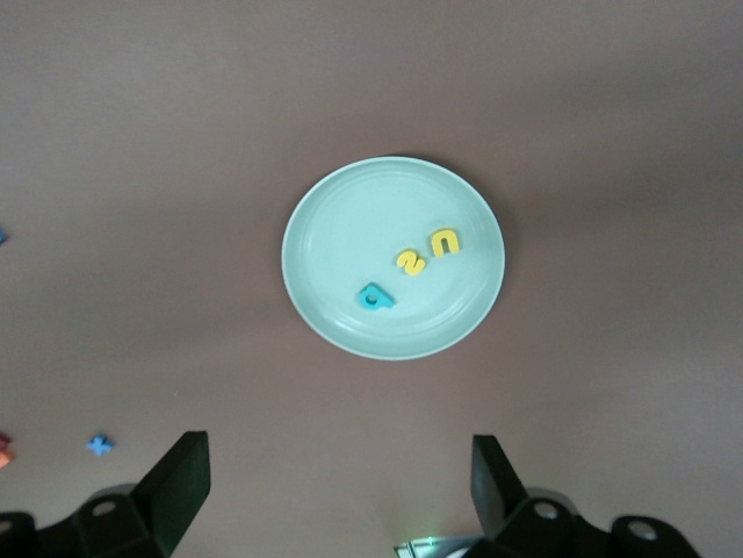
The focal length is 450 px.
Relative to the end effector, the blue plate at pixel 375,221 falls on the right.
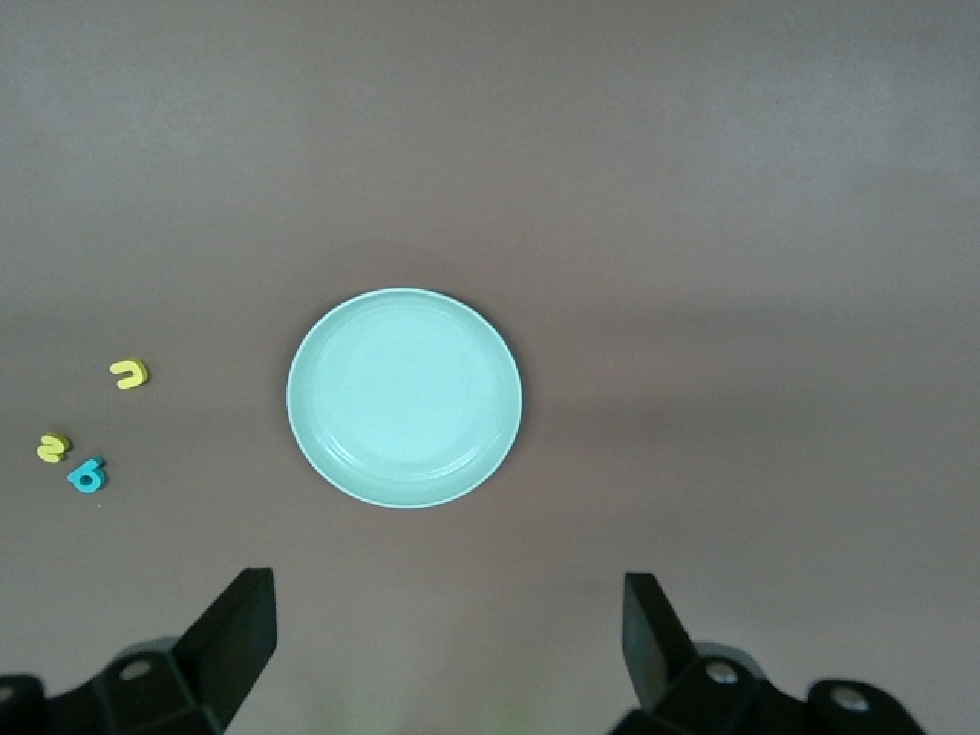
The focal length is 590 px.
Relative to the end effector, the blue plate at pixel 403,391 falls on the left.
